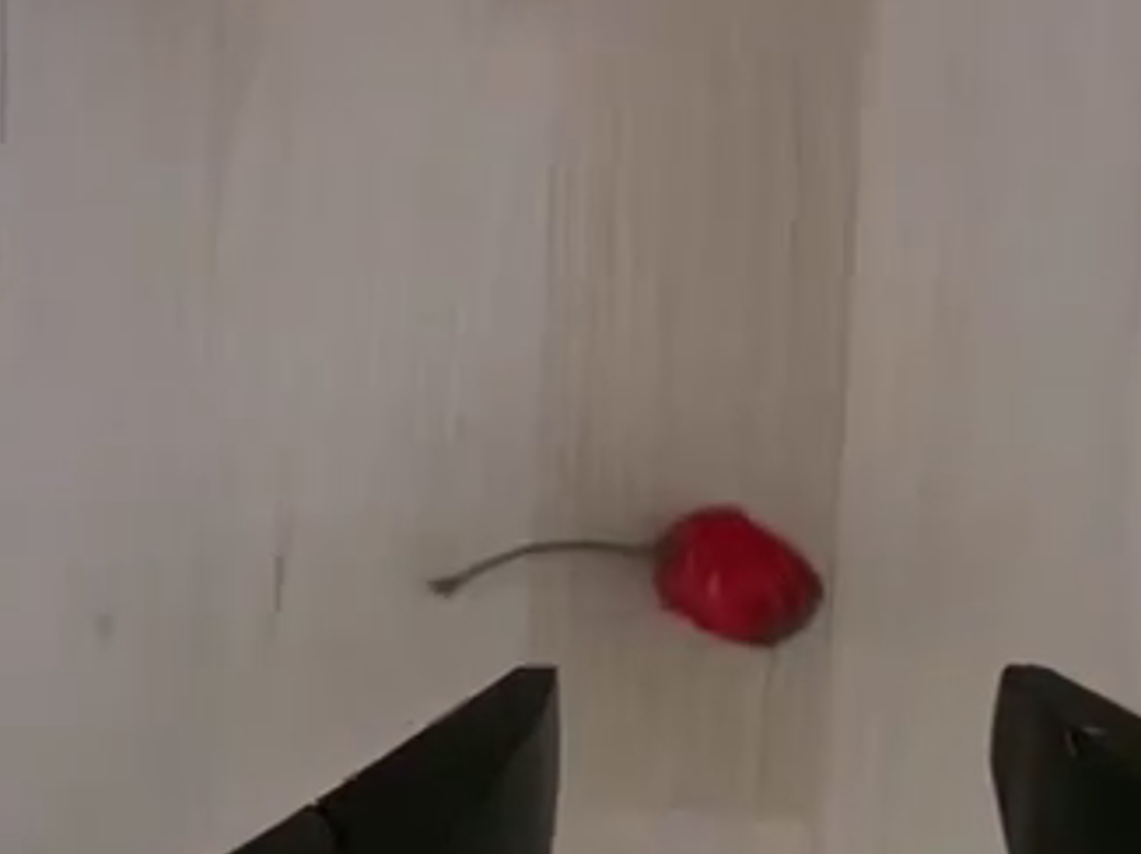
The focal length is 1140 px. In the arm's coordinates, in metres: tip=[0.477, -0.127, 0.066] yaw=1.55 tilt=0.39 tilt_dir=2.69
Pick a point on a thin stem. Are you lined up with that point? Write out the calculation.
Thin stem: at (568, 547)
Going straight down, the gripper lands at: (637, 655)
Error right in the image ≈ -0.010 m
Error up in the image ≈ 0.017 m
Image right, in the arm's axes = (cos(yaw), sin(yaw)) = (cos(1.55), sin(1.55)) = (0.021, 1.000)
Image up, in the arm's axes = (-sin(yaw), cos(yaw)) = (-1.000, 0.021)
Move = error right × image right + error up × image up = -0.010 × (0.021, 1.000) + 0.017 × (-1.000, 0.021) = (-0.017, -0.010) m
Target = tip + move = (0.477, -0.127) + (-0.017, -0.010) = (0.460, -0.137) m
Length of the move = √((-0.017)² + (-0.010)²) = 0.01972 m
Lined up (within 0.02 m)? 0.01972 < 0.02, so yes
